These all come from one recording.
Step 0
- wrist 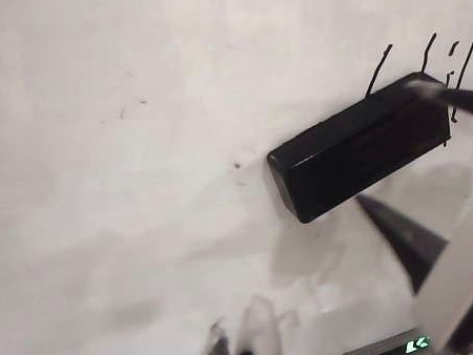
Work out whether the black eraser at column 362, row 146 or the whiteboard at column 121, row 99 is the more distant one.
The black eraser
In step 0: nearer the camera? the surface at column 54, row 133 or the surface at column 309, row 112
The surface at column 54, row 133
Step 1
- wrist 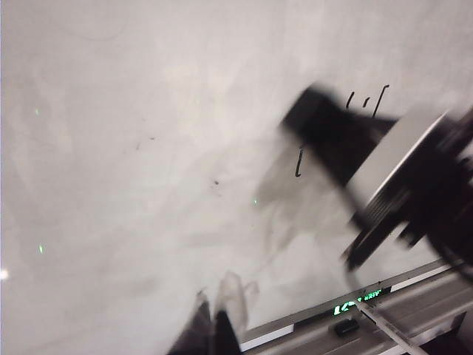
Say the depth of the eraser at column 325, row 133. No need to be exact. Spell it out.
Thirty centimetres
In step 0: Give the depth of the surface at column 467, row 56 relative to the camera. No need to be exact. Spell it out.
Thirty-four centimetres
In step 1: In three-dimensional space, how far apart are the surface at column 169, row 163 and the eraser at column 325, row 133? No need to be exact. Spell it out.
Fourteen centimetres
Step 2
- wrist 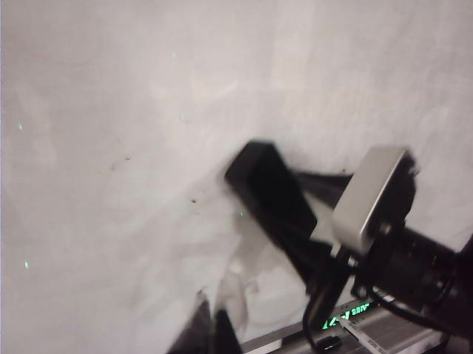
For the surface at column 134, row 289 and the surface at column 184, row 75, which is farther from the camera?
The surface at column 134, row 289
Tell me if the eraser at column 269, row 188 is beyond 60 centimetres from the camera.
No
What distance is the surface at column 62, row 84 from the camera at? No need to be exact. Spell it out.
Twenty-three centimetres
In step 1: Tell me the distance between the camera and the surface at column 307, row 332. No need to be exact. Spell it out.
Forty-seven centimetres
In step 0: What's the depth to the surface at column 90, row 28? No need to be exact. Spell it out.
Twenty-four centimetres
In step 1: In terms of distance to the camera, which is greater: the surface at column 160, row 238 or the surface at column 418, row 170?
The surface at column 160, row 238
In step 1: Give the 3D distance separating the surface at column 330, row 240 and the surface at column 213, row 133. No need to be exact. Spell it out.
Twenty-two centimetres
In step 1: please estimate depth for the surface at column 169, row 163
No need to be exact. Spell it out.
Twenty-eight centimetres
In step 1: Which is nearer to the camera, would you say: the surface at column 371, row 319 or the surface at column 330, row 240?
The surface at column 330, row 240
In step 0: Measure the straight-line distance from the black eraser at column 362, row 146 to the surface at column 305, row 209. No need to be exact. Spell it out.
Six centimetres
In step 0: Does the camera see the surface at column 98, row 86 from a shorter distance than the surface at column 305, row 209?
Yes
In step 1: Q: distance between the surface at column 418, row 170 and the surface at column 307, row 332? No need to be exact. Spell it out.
Thirty-five centimetres
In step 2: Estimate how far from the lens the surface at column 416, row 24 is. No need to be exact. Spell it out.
Thirty-five centimetres
